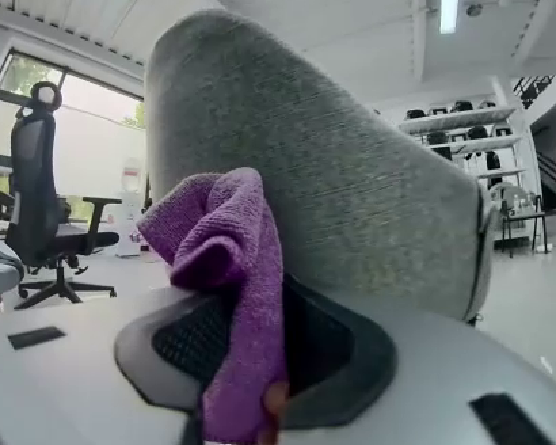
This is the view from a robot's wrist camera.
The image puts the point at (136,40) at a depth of 173 cm.
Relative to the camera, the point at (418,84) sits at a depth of 274 cm.
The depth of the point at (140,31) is 160 cm.
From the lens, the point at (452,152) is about 249 cm away.
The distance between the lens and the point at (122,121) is 265 cm.
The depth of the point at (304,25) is 183 cm.
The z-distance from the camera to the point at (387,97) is 307 cm.
